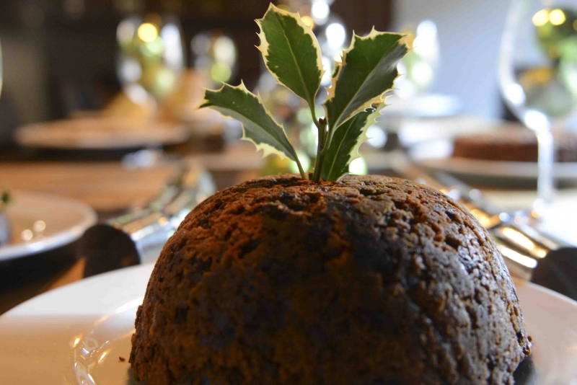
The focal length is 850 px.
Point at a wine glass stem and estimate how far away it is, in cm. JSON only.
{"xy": [545, 169], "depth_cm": 88.1}
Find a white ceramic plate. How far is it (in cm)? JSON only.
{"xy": [99, 134], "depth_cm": 117.2}
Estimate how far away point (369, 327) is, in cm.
52.7
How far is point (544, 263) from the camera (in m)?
0.629
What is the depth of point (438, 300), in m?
0.535
